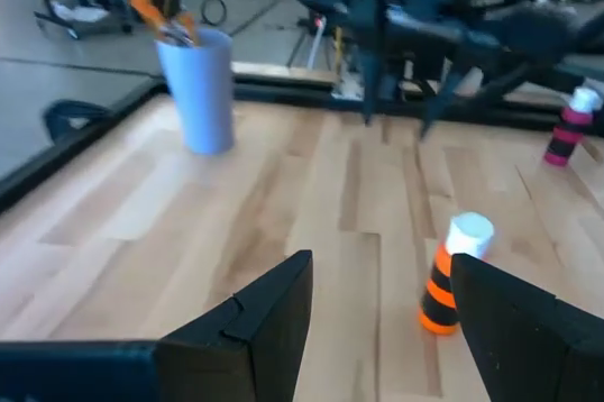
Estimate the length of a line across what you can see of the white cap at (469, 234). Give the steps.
Real size ~ 2.5 cm
Edge pixels: (449, 232), (491, 237)
Apparent size = sqrt((491 - 449)**2 + (237 - 232)**2) = 42 px
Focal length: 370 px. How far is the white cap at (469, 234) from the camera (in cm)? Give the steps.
Depth = focal length * real size / apparent size = 370 * 2.5 / 42 = 22.0 cm
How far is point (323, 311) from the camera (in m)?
0.287
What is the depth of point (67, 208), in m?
0.356
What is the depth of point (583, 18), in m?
0.491
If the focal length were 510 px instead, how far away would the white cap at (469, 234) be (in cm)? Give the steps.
Depth = focal length * real size / apparent size = 510 * 2.5 / 42 = 30.4 cm
